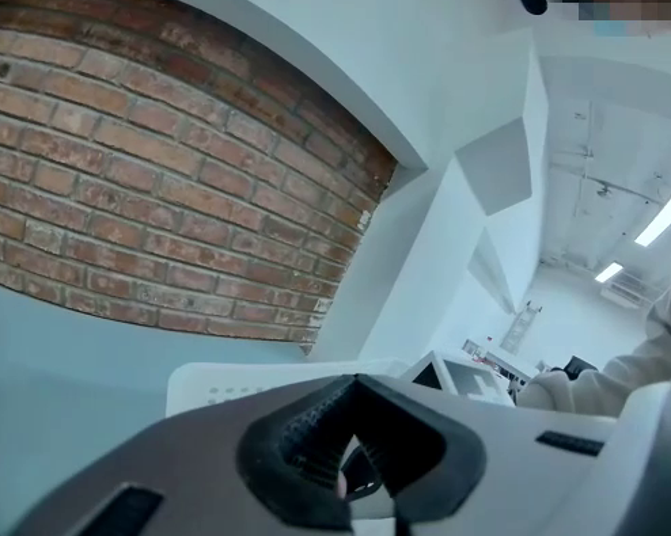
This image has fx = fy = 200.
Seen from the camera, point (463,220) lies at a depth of 610 mm.
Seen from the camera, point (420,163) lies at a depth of 522 mm.
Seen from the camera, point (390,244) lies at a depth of 566 mm.
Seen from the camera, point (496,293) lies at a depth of 2156 mm.
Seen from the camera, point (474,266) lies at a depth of 1336 mm.
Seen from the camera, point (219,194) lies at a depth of 405 mm.
